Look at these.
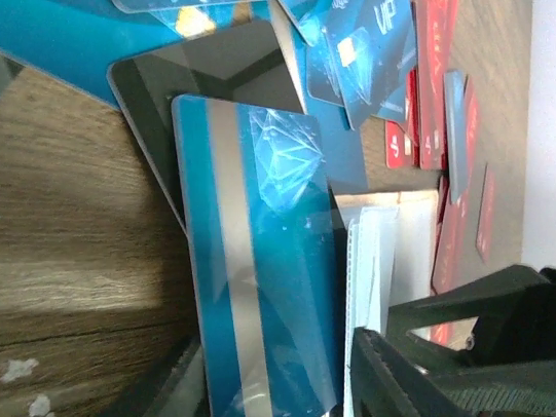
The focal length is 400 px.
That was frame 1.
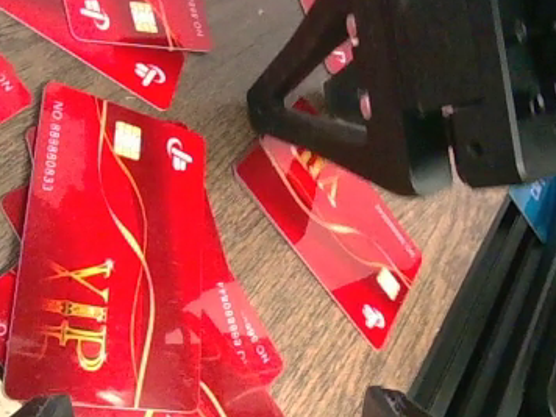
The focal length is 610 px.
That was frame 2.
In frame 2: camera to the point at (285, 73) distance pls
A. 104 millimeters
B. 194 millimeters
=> B. 194 millimeters
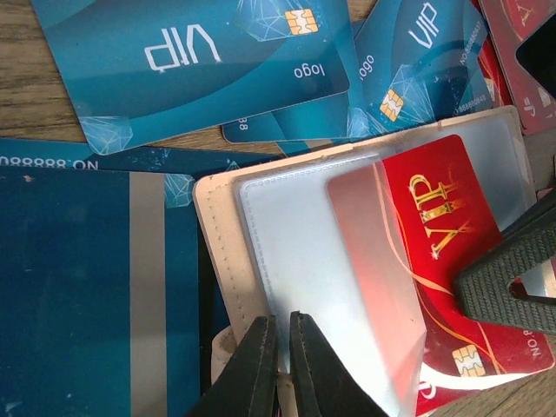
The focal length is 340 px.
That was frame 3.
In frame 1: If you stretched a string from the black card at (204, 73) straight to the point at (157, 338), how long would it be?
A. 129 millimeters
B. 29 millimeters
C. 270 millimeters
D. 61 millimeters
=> D. 61 millimeters
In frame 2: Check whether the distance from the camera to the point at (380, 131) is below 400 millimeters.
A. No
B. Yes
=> B. Yes
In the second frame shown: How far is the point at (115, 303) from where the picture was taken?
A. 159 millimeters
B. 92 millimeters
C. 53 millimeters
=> A. 159 millimeters
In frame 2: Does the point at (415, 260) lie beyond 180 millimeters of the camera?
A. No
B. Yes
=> B. Yes
